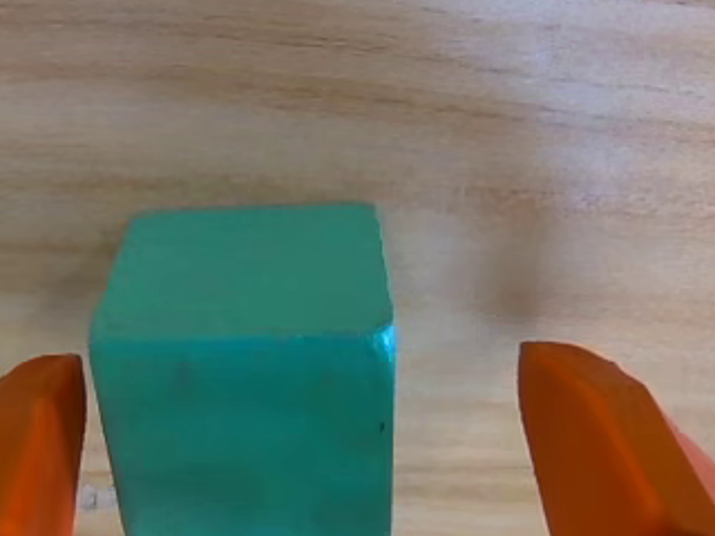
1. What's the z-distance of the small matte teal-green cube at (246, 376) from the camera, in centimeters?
approx. 11.3 centimeters
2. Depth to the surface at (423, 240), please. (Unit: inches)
approx. 6.0 inches
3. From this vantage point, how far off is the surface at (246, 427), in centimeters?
approx. 11.7 centimeters
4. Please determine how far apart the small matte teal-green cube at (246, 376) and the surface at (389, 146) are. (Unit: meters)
approx. 0.048 meters
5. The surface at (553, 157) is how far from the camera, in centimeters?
approx. 14.5 centimeters
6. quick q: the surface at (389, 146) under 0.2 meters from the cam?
yes
